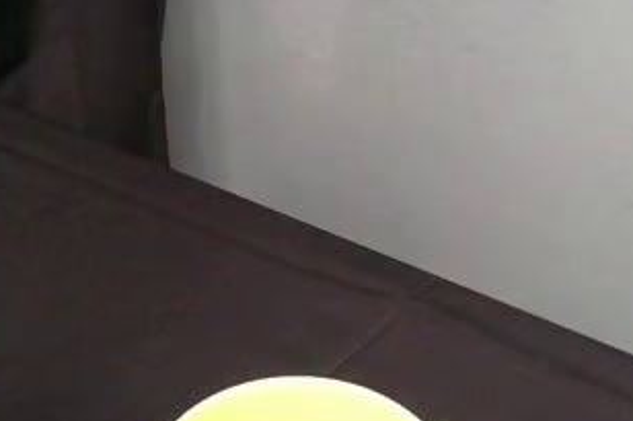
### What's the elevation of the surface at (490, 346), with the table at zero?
0.0cm

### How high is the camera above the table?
28.7cm

